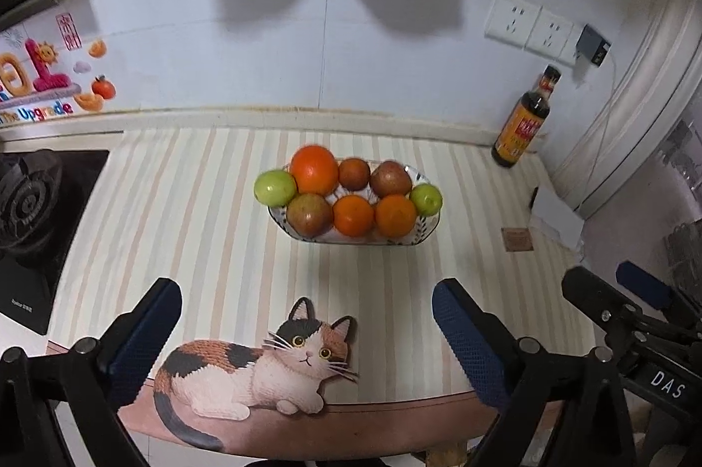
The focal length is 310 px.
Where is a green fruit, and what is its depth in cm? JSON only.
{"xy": [274, 187], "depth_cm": 42.8}
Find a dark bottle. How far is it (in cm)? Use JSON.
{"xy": [532, 109], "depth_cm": 44.0}
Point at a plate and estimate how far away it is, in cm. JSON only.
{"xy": [423, 226], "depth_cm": 46.1}
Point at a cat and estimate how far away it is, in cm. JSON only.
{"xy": [221, 379], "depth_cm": 33.8}
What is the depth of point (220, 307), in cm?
39.8
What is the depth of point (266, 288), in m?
0.42
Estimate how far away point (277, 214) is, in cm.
46.1
